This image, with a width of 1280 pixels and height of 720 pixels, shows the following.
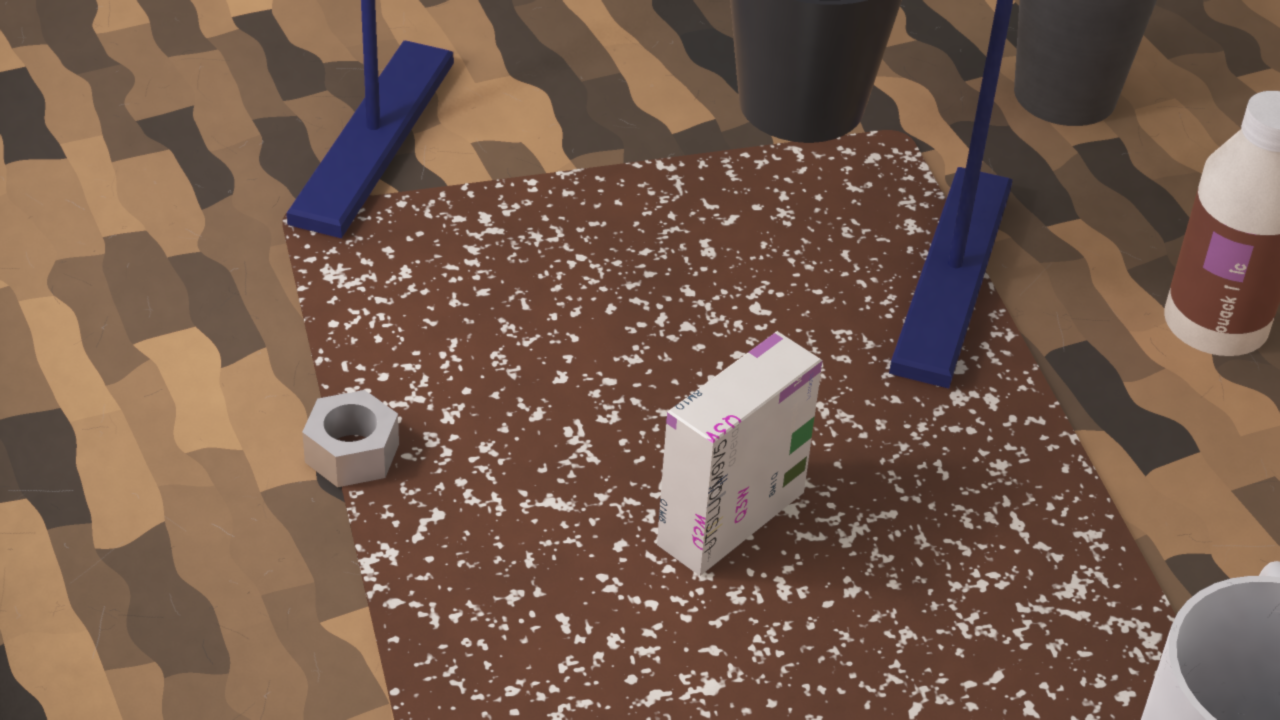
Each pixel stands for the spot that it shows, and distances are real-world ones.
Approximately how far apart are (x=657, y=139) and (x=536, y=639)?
1.169 feet

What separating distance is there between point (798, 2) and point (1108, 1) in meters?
0.282

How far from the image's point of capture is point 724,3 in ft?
4.352

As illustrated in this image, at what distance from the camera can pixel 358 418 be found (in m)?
1.049

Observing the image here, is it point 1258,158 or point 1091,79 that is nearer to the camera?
point 1258,158

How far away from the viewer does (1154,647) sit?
3.235 ft

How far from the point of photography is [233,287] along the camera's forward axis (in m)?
1.129

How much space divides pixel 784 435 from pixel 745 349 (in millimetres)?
124

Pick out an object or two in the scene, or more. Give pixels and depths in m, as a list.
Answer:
- box (737,452): 0.967 m

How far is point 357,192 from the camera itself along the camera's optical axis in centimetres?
116.6

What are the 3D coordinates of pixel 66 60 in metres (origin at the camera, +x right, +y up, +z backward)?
(-0.319, 0.166, -1.257)

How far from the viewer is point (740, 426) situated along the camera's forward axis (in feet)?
3.136

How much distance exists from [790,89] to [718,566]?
21.6 cm

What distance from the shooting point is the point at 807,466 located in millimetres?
1030

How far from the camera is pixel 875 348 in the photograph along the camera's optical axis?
1116mm

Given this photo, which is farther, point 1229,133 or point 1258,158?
point 1229,133

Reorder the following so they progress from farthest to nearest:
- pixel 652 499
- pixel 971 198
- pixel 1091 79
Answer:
pixel 1091 79 → pixel 971 198 → pixel 652 499

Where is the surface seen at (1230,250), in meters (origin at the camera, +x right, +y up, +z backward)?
(0.283, 0.052, -1.082)
